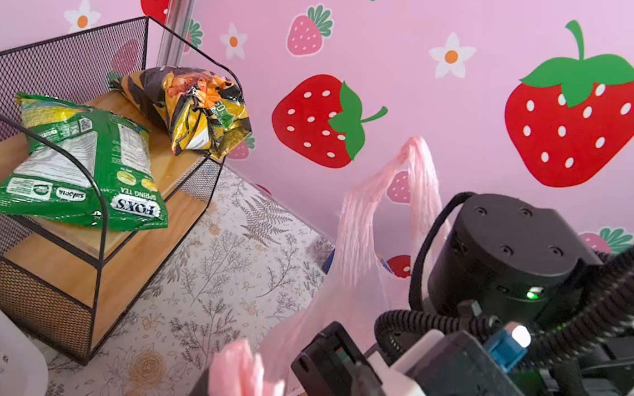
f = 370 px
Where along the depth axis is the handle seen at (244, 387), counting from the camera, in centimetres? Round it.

10 cm.

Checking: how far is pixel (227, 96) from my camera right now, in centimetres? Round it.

45 cm.

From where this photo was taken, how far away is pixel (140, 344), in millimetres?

442 mm.

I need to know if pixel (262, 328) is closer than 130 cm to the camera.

Yes.

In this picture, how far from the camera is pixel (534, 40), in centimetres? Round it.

54 cm.

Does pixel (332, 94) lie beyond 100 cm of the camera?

No.

